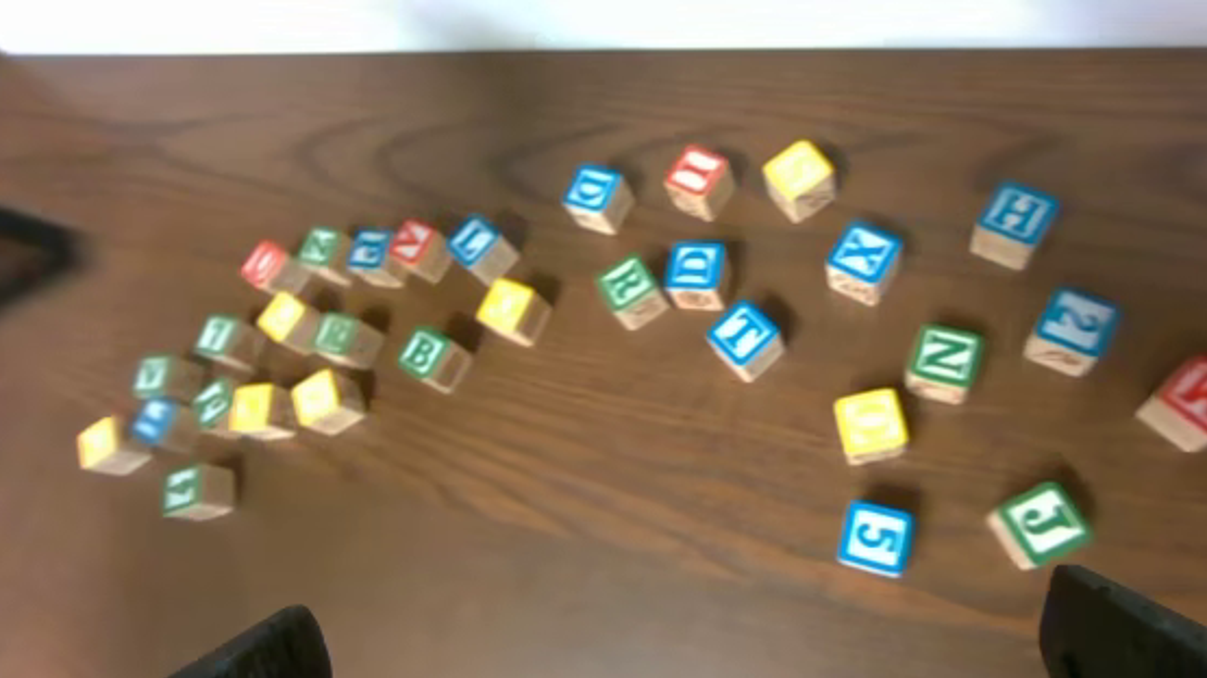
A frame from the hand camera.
**From the camera's view, is the claim 'the blue-lettered cube at <1018, 216> is not right of the block at <1201, 403>' mistaken?
1) no
2) yes**
1) no

**If something is placed just right of the block at <1201, 403> in the picture, is it on the side of the block at <1201, 403> that faces the blue-lettered cube at <1018, 216>?
1) no
2) yes**
1) no

